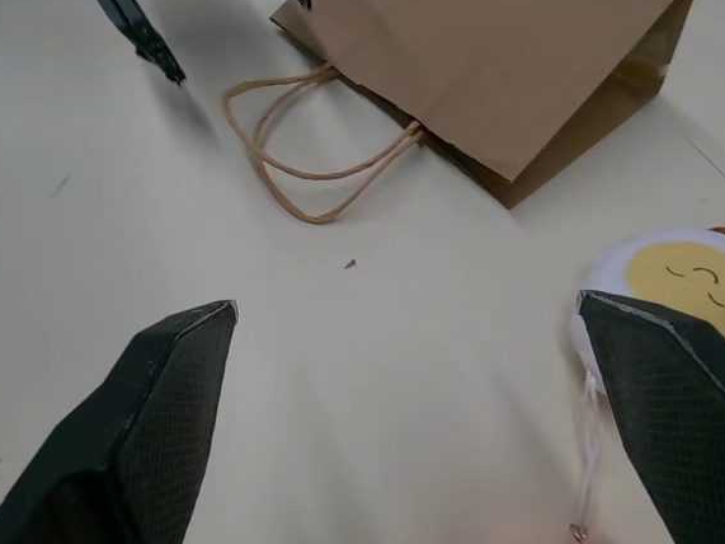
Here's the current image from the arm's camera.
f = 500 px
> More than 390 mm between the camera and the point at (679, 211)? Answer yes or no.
no
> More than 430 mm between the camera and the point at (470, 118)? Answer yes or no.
no
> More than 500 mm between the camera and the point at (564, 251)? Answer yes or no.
no
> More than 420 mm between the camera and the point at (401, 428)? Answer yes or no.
no
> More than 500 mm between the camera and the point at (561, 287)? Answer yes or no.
no
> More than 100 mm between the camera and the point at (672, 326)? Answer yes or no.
no
